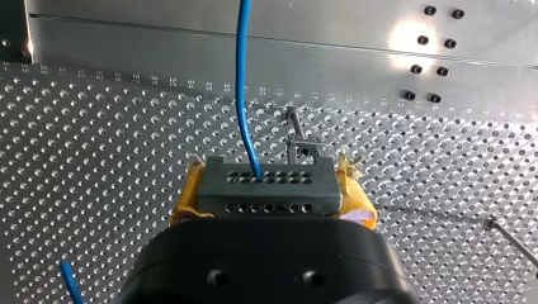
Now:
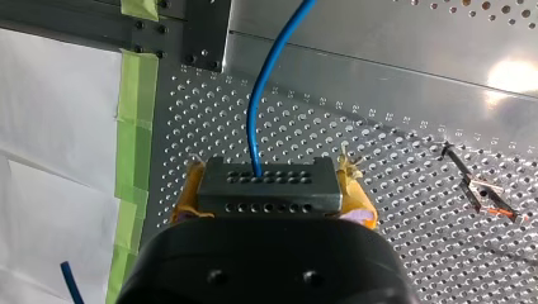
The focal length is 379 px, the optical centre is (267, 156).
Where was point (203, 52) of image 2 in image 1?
[5, 43]
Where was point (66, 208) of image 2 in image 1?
out of view
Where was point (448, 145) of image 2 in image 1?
[290, 109]
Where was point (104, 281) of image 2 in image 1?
out of view
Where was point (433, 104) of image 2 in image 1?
[266, 70]
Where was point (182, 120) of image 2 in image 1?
[2, 124]
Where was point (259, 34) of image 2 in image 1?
[65, 14]
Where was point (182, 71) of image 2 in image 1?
out of view
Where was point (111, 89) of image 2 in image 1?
out of view
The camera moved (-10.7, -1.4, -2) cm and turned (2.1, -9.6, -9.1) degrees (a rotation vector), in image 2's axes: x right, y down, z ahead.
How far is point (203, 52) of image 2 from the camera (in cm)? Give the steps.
In image 1: (5, 43)
Lens distortion: small
Without the rotation = (5, 43) rotated by (-2.1, 9.6, 9.1) degrees = (109, 36)
Disparity in x = 109 − 203 = -94 px
Pixels from centre = 109 − 267 = -158 px
Depth = (focal length × move right − pixels from centre × move ahead) ÷ disparity = (379 × (-10.7) − (-158) × (-2)) ÷ (-94) = (-4055.3 − 316) ÷ (-94) = -4371.3 ÷ (-94) = 46.5 cm
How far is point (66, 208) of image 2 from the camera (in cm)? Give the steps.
In image 1: out of view, so can't triangulate
Depth by eye ≈ 61.7 cm
